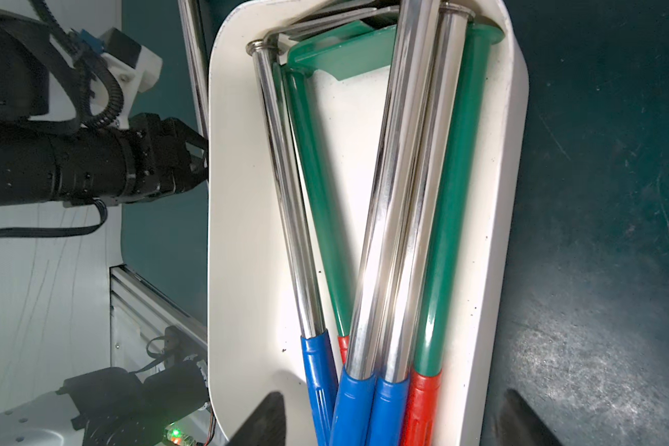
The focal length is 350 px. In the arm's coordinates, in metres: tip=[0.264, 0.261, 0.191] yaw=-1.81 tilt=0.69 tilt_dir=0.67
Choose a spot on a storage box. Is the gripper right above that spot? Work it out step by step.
Storage box: pixel (253, 324)
Spot straight below the gripper: (521, 282)
Gap right in the picture ≈ -0.260 m
Gap up in the picture ≈ -0.073 m
Picture right, in the arm's axes = (cos(yaw), sin(yaw)) = (cos(-1.81), sin(-1.81)) = (-0.237, -0.972)
Picture up, in the arm's axes = (-sin(yaw), cos(yaw)) = (0.972, -0.237)
Move = gap right × picture right + gap up × picture up = -0.260 × (-0.237, -0.972) + (-0.073) × (0.972, -0.237) = (-0.009, 0.270) m
Target = tip + move = (0.264, 0.261) + (-0.009, 0.270) = (0.255, 0.531) m
Length of the move = √((-0.009)² + 0.270²) = 0.270 m
Lined up (within 0.02 m)? 0.270 ≥ 0.02, so no
